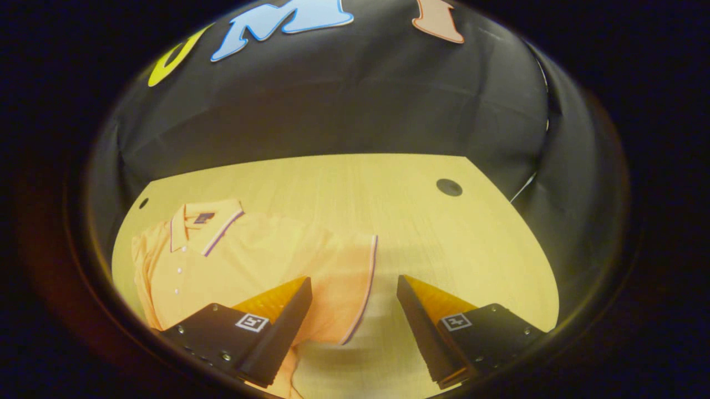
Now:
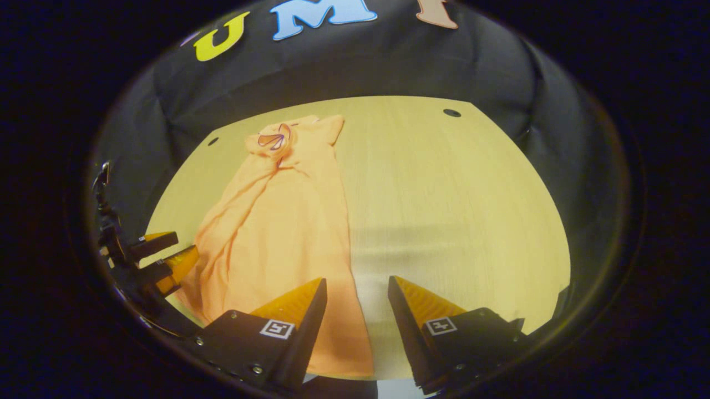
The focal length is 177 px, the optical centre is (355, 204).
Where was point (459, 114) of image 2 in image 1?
[459, 189]
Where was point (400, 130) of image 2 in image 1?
[367, 251]
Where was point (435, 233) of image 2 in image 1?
out of view
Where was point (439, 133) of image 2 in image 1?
[439, 249]
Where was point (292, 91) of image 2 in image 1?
[221, 143]
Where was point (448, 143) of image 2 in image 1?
[454, 276]
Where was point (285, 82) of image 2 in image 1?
[214, 130]
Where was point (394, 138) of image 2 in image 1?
[356, 278]
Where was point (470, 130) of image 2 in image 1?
[483, 226]
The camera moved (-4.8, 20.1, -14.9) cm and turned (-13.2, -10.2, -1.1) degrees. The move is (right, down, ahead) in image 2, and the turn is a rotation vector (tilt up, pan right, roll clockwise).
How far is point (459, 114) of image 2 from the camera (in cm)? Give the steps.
Match in image 1: (459, 189)
Lens distortion: too large to triangulate
Depth by eye ≈ 39.2 cm
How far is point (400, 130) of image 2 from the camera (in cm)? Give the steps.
Match in image 1: (367, 251)
Lens distortion: too large to triangulate
Depth by eye ≈ 35.1 cm
